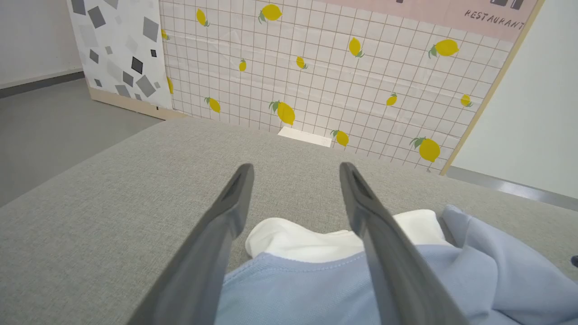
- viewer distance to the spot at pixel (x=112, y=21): 945 mm.
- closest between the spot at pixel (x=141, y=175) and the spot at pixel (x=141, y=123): The spot at pixel (x=141, y=175).
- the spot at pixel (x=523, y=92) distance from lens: 828 mm.
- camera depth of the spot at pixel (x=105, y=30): 976 mm.
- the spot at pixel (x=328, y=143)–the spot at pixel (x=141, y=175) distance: 729 mm.
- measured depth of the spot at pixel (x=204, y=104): 1046 mm.
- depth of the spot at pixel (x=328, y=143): 917 mm.
